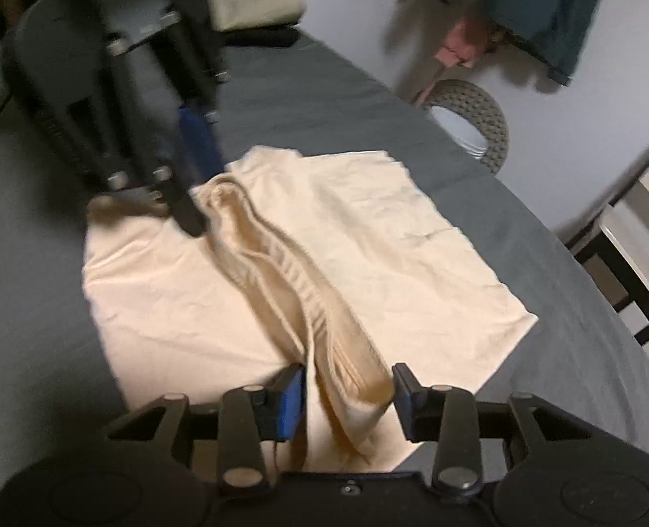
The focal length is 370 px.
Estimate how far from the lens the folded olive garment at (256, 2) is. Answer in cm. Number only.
39
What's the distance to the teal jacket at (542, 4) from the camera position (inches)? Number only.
31
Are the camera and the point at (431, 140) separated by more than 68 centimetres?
no
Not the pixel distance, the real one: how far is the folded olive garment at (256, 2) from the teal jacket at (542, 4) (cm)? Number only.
99
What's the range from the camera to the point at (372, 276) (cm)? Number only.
23
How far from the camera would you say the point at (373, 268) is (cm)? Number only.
23
